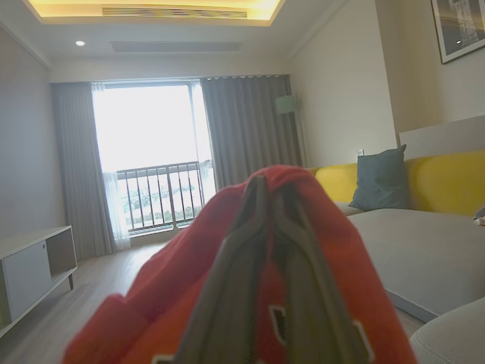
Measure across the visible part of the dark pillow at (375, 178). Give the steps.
Actual span ~ 34.3 cm
Opposite edges: (357, 180), (406, 177)
Apparent span = sqrt((406 - 357)**2 + (180 - 177)**2) = 49 px
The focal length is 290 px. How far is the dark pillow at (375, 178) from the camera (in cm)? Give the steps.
Depth = focal length * actual span / apparent span = 290 * 34.3 / 49 = 203.0 cm
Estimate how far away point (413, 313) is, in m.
1.155
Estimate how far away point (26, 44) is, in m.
2.642
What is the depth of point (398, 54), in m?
2.421
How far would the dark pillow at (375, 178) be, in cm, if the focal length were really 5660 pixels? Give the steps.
Depth = focal length * actual span / apparent span = 5660 * 34.3 / 49 = 3962.0 cm
